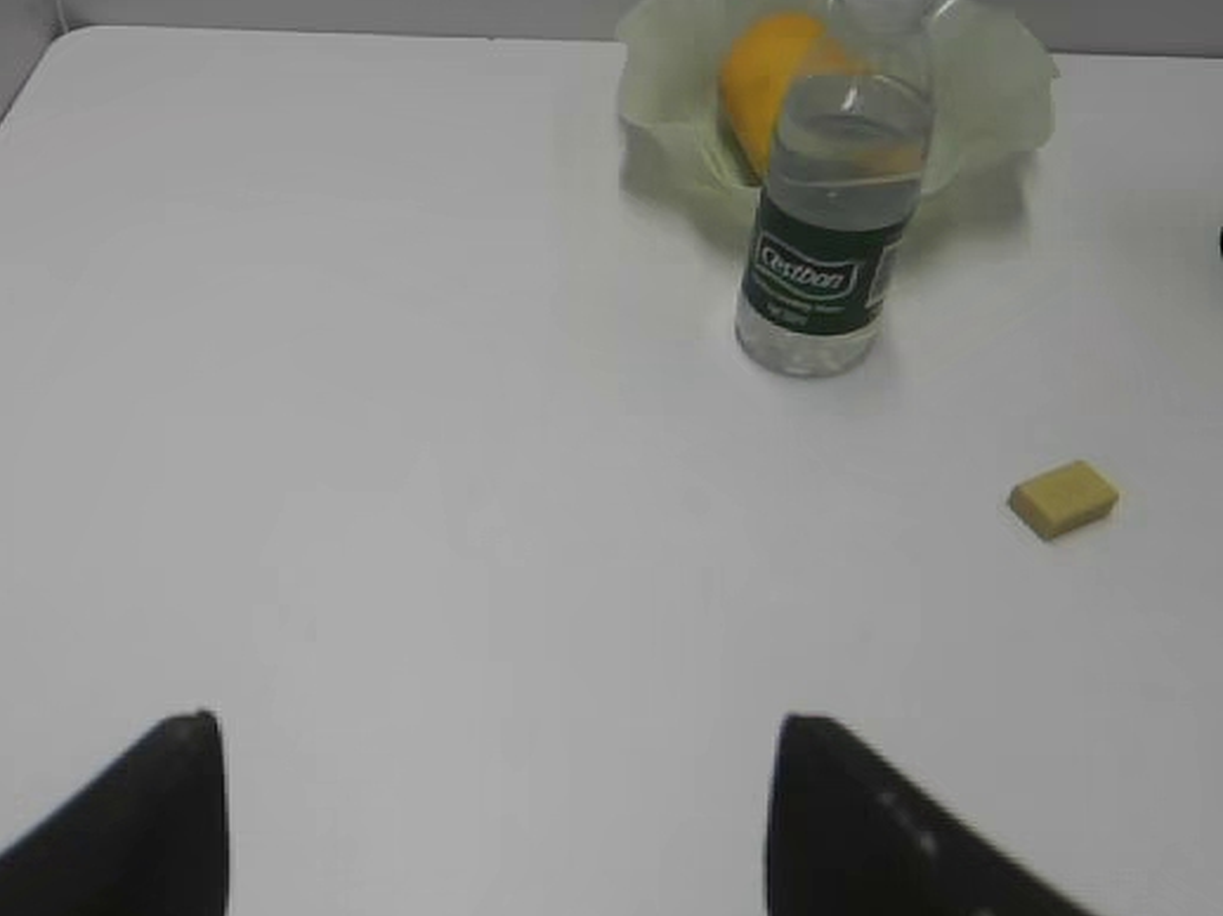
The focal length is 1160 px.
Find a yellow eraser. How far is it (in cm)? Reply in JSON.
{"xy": [1073, 494], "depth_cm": 43.4}
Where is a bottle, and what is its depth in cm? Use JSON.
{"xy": [858, 109], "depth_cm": 41.5}
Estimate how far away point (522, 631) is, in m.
0.410
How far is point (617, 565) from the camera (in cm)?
42.9
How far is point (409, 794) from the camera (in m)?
0.370
